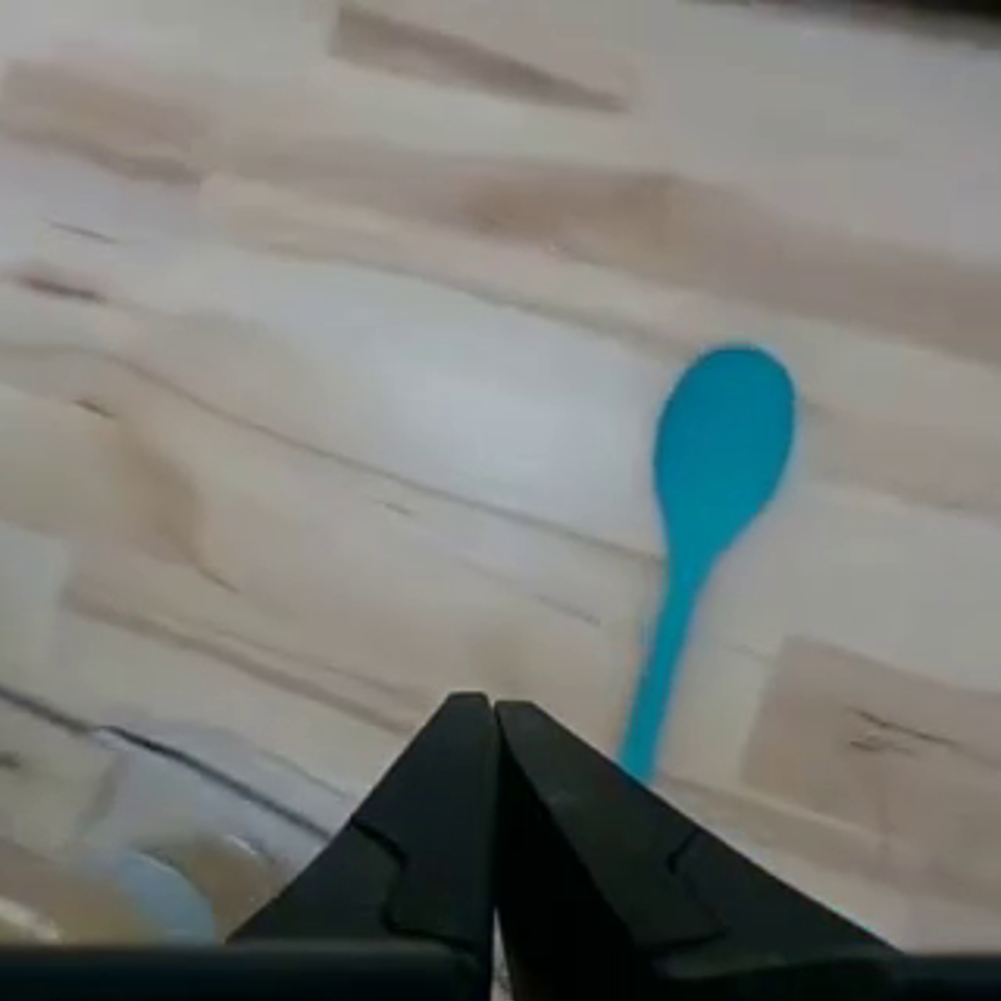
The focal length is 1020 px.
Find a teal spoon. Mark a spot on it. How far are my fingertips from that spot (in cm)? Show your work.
Where the fingertips would meet: at (503, 742), depth ≈ 10.9 cm
Teal spoon: at (730, 408), depth ≈ 27.8 cm
Ahead = object depth - fingertip depth = 27.8 - 10.9 = 16.9 cm
Right of the fingertips ≈ 7.9 cm
Down from the fingertips ≈ -6.3 cm
Distance = √(ahead² + right² + down²) = √(16.9² + 7.9² + (-6.3)²) = 19.7 cm
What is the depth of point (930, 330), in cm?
28.1
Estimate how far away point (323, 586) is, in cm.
31.2
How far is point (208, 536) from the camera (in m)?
0.322
